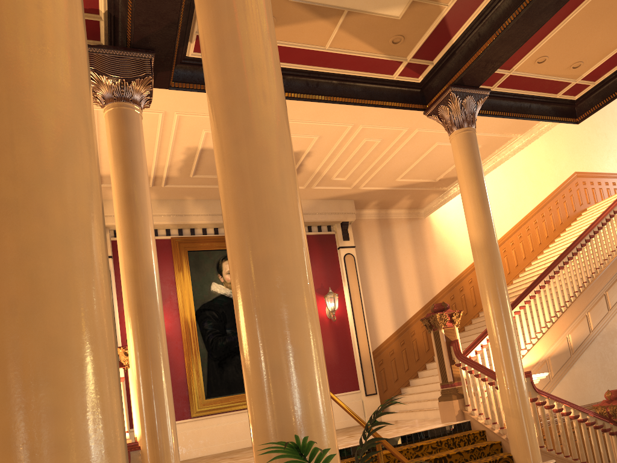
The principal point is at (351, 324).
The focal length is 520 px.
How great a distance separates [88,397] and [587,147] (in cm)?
1746

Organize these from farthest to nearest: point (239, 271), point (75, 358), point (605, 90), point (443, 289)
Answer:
point (443, 289) > point (605, 90) > point (239, 271) > point (75, 358)

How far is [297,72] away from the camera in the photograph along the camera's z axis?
6447 mm

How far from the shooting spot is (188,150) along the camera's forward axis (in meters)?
8.15

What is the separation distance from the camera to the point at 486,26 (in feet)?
20.0

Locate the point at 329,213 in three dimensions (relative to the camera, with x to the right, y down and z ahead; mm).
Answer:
(-455, -2371, 11116)

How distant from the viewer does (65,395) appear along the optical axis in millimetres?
1022

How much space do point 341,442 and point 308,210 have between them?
539cm

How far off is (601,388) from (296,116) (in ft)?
22.2

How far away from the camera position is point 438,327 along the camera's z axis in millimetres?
7743

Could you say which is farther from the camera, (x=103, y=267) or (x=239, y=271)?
(x=239, y=271)

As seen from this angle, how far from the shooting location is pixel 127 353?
5927 mm

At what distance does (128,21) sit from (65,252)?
4945 mm

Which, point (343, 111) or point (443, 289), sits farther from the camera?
point (443, 289)

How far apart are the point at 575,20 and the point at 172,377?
821cm

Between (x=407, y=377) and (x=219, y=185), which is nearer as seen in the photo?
(x=219, y=185)

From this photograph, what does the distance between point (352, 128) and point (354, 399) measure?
537 cm

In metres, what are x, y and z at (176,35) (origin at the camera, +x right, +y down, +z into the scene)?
(-1.74, -2.83, 5.12)

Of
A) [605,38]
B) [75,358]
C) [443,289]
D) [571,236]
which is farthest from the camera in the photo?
[571,236]

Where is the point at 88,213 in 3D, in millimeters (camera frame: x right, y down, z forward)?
(-578, -244, 1152)

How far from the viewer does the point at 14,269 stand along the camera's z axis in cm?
101

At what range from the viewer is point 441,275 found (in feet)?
41.8

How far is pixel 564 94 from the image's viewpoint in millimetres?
8184
